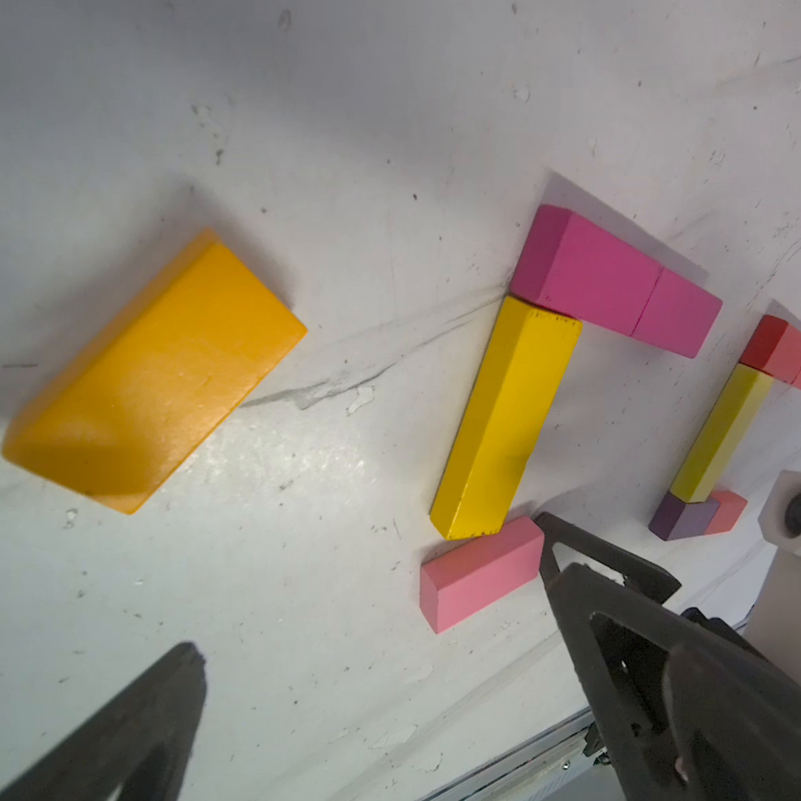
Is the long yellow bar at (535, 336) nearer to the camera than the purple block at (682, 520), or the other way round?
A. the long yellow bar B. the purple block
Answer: A.
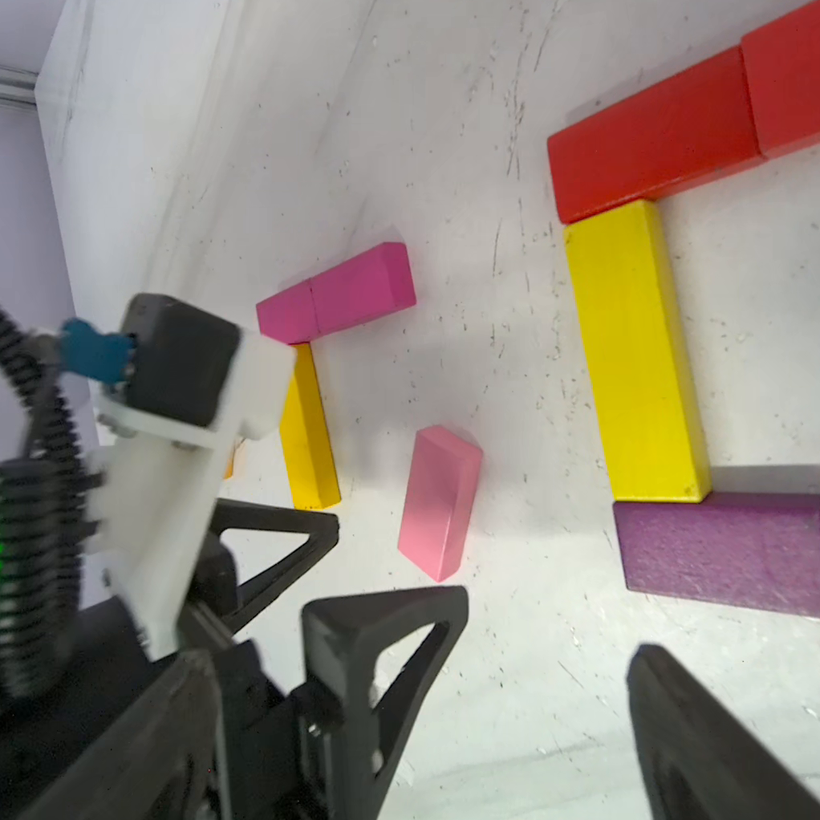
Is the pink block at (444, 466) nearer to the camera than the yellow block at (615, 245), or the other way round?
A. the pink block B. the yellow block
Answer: B.
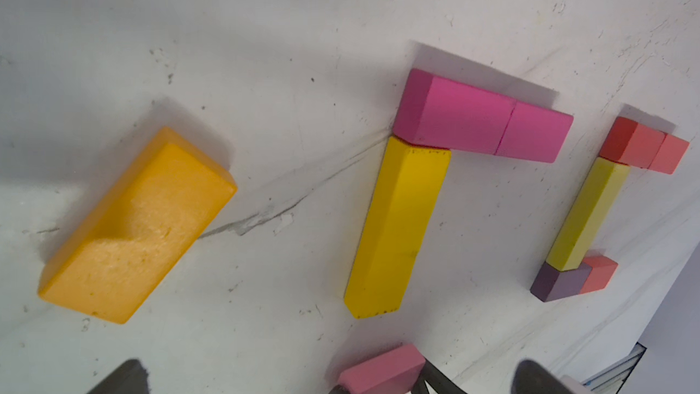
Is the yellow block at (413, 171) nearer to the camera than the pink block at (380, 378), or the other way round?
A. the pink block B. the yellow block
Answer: B.
